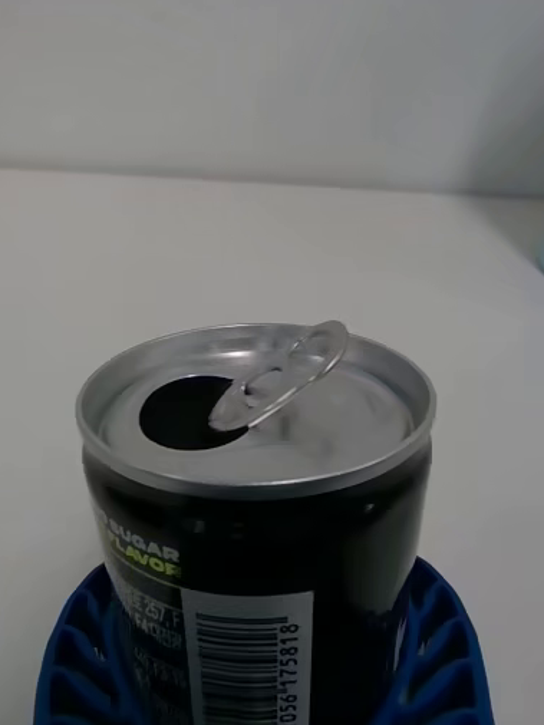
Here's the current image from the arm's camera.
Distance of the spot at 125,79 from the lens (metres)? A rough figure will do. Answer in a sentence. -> In camera coordinates, the spot at 125,79 has a depth of 0.41 m.
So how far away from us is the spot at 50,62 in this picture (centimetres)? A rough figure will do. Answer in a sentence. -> The spot at 50,62 lies at roughly 40 cm from the camera.
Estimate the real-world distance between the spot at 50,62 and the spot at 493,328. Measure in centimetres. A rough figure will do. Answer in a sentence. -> The 3D distance between the spot at 50,62 and the spot at 493,328 comes to 35 cm.
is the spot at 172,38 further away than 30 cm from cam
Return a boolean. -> True
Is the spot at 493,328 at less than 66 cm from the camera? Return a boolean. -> True
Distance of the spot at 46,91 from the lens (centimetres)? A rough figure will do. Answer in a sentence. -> The spot at 46,91 lies at roughly 41 cm from the camera.
